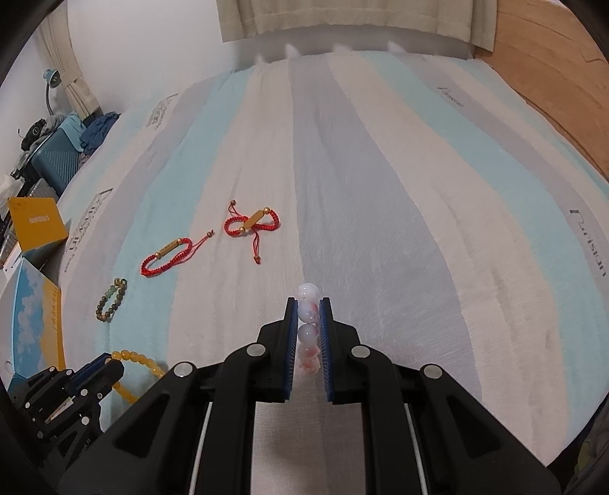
Looking at point (380, 134) and point (285, 408), the camera sits closer to point (285, 408).
The segment joining point (314, 260) and point (307, 300) has a length of 0.121m.
The depth gap between point (311, 300) and the farther point (314, 260) is 0.120m.
